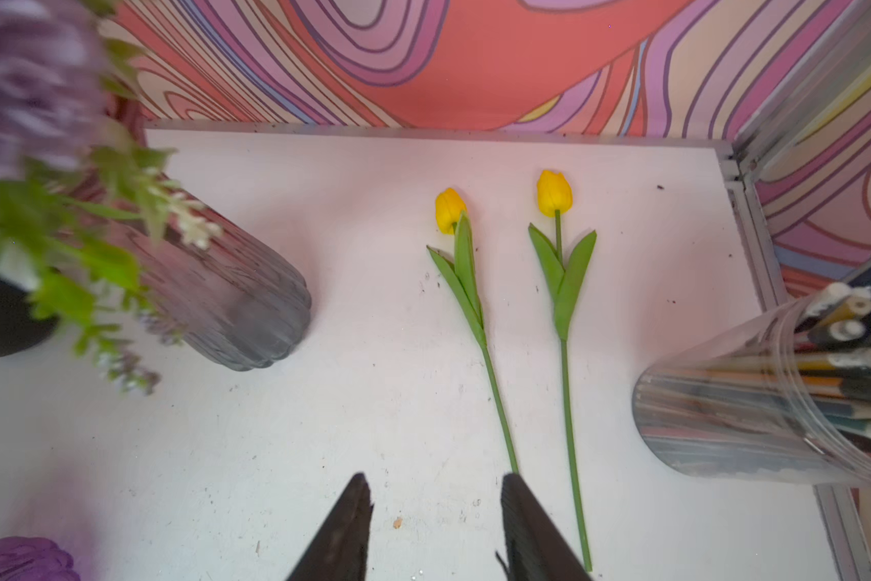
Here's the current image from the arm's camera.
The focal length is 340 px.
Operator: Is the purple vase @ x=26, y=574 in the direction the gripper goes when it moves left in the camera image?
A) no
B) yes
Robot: B)
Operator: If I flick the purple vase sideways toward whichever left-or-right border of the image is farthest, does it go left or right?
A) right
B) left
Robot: A)
